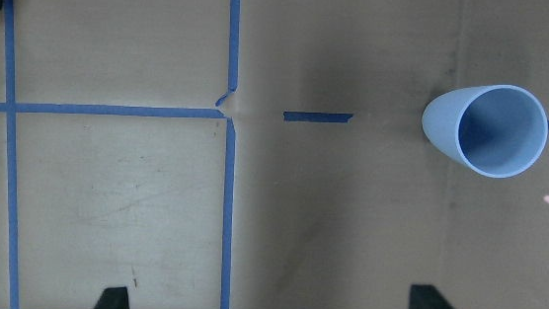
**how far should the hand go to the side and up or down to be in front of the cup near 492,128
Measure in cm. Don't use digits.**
twenty-four centimetres to the right and two centimetres up

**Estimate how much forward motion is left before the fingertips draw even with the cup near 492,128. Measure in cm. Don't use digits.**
thirty centimetres

